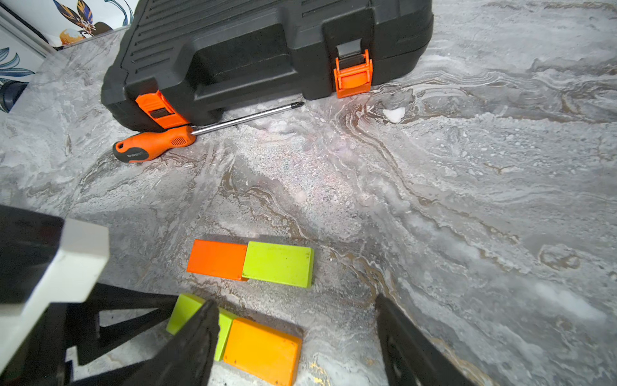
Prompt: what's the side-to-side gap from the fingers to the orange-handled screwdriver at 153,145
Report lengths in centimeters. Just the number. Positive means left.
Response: 18.9

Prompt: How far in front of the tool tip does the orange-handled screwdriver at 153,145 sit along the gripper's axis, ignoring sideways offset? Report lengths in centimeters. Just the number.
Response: 20.7

